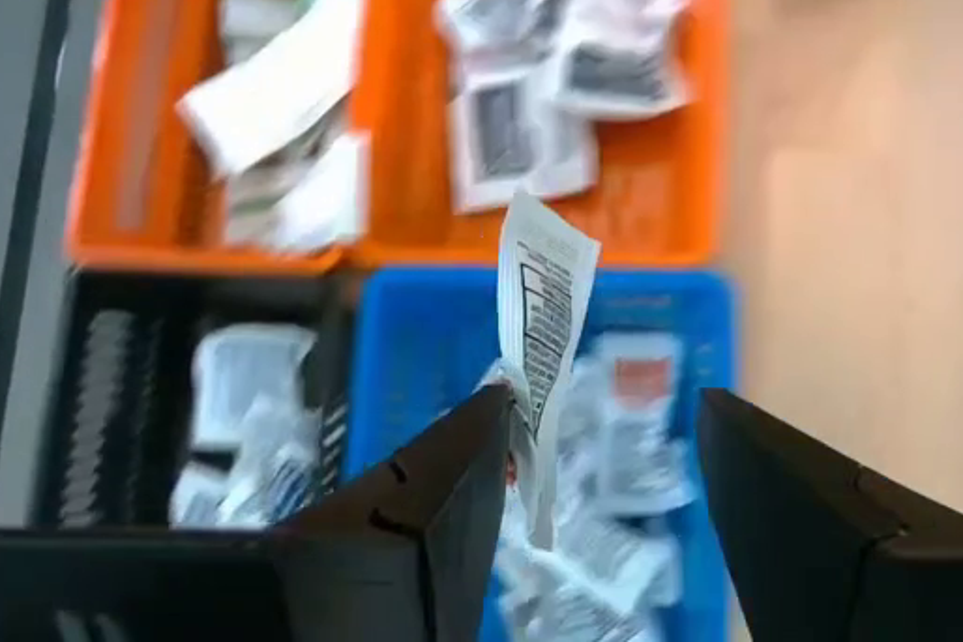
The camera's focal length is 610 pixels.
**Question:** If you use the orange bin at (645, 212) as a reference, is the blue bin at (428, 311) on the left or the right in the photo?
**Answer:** left

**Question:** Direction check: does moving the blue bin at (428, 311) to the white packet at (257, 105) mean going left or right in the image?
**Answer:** left

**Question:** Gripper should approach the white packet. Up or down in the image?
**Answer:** up

